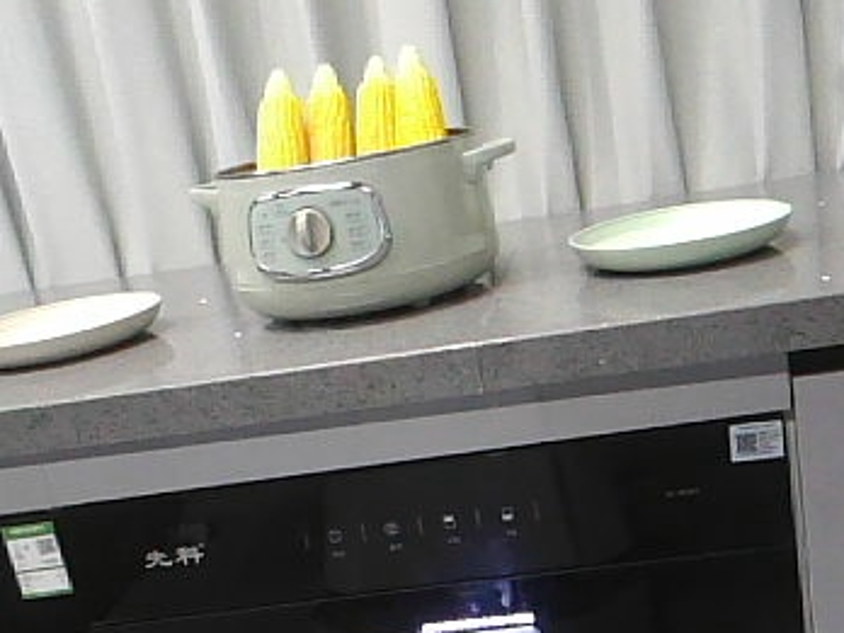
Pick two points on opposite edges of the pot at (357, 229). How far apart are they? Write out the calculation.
Real size ≈ 23.7 cm
Endpoints: (222, 252), (490, 207)
Size in pixels = √((490 - 222)² + (252 - 207)²) = 272 px
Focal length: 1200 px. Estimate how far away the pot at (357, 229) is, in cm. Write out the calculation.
Depth = focal length · real size / size in pixels = 1200 · 23.7 / 272 = 104.6 cm
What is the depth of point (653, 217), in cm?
115.9
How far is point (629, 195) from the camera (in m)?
1.482
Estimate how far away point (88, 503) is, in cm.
97.1
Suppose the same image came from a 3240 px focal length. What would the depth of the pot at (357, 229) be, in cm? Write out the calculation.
Depth = focal length · real size / size in pixels = 3240 · 23.7 / 272 = 282.3 cm
